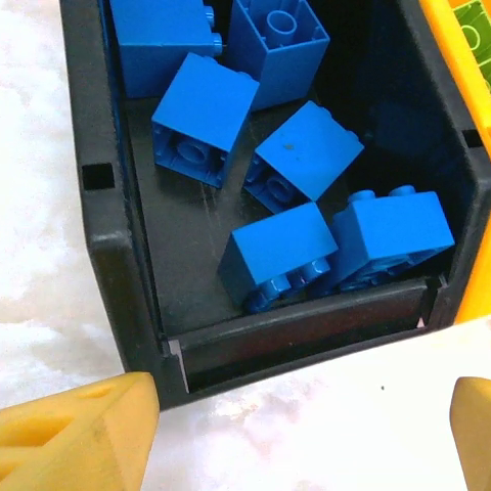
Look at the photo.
The width of the blue brick near 199,117 is 3.1 centimetres.
The blue lego near 279,40 lies at roughly 16.8 centimetres from the camera.
A ruler laid along the blue brick near 199,117 would read about 4.8 centimetres.
By my estimate, the blue brick near 199,117 is 15.5 centimetres from the camera.
